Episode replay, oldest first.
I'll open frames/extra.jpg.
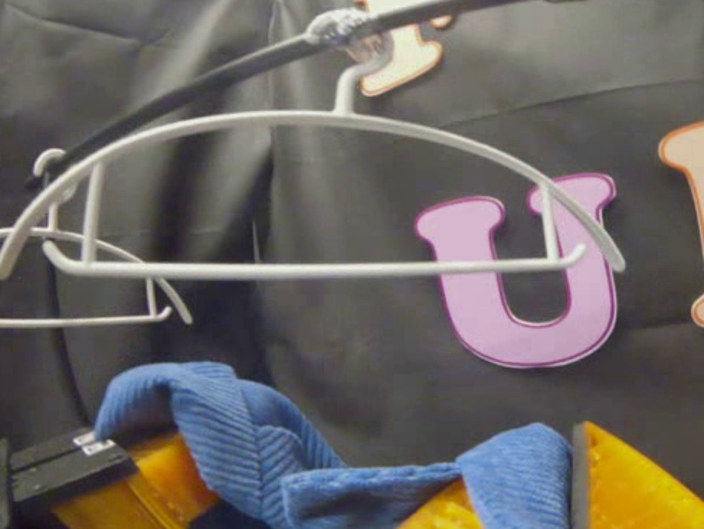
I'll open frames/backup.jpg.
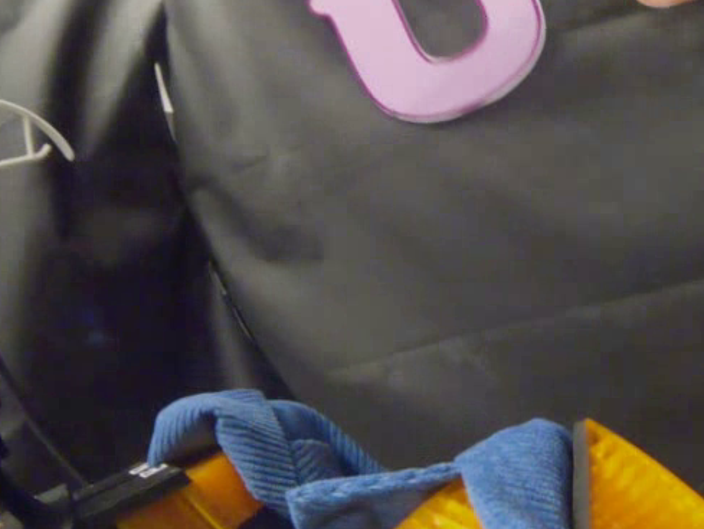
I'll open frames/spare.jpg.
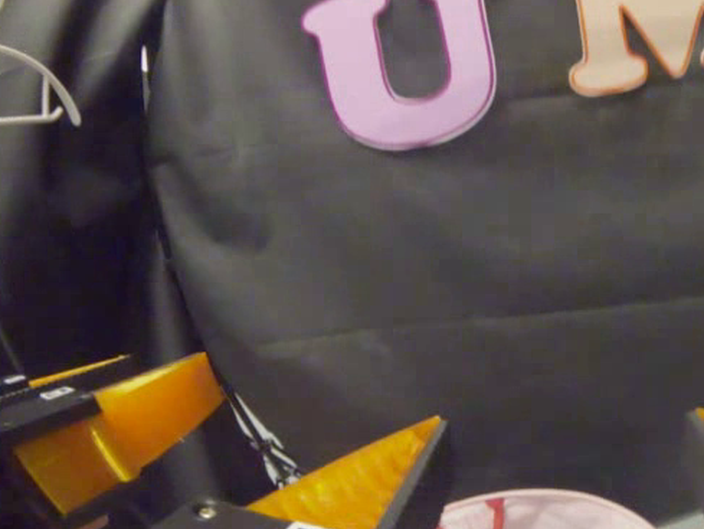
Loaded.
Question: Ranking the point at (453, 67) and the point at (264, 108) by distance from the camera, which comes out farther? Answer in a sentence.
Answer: It would be the point at (264, 108).

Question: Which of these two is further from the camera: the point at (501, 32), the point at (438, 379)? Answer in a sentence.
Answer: That would be the point at (438, 379).

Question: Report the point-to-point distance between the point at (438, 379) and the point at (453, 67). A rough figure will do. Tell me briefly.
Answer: Just about 567 millimetres.

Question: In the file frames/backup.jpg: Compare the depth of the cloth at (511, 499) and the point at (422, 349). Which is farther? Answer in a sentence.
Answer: The point at (422, 349), it's more distant.

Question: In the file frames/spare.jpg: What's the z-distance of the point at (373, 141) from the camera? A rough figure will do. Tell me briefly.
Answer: Close to 700 millimetres.

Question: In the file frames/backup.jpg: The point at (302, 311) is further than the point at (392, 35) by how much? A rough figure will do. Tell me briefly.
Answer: Roughly 169 millimetres.

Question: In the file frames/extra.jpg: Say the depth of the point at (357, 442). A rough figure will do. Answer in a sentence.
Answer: The depth is 782 millimetres.

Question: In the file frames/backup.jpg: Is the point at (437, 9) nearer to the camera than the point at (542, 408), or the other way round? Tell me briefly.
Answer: Should be the point at (437, 9).

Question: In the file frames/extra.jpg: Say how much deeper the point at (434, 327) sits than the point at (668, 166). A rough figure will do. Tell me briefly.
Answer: Around 212 millimetres, I think.

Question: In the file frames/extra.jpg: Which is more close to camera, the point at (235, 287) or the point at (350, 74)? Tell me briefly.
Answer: The point at (350, 74), I think.

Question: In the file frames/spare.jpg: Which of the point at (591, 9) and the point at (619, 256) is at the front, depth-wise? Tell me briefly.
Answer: Closer: the point at (591, 9)

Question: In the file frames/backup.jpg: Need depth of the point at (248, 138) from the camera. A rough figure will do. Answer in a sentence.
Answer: The camera is 681 millimetres from the point at (248, 138).

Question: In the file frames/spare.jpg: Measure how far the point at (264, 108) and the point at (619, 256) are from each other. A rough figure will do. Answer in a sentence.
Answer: That's roughly 633 millimetres.

